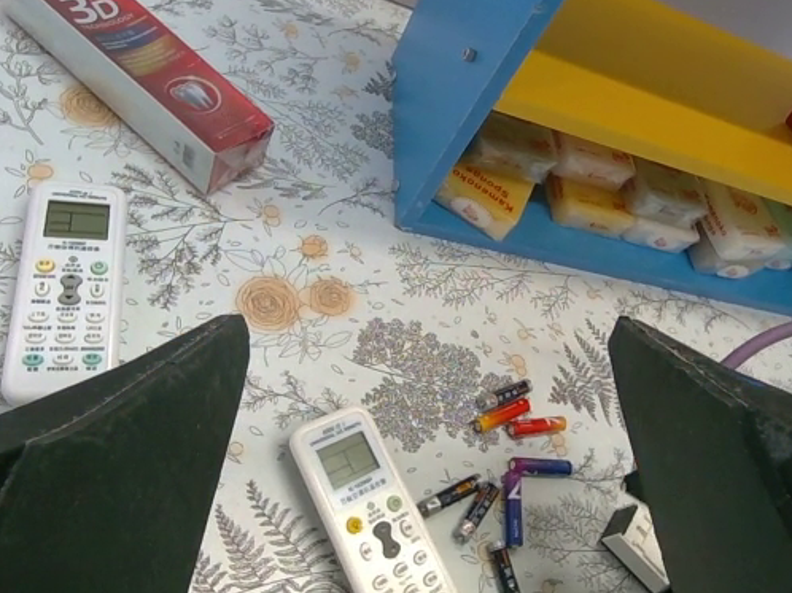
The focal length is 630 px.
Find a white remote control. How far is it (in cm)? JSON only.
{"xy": [404, 590], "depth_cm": 30.8}
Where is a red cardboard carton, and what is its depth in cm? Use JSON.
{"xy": [110, 42], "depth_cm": 39.8}
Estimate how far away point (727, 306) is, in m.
0.59
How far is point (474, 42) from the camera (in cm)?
38.7
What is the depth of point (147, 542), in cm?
10.0
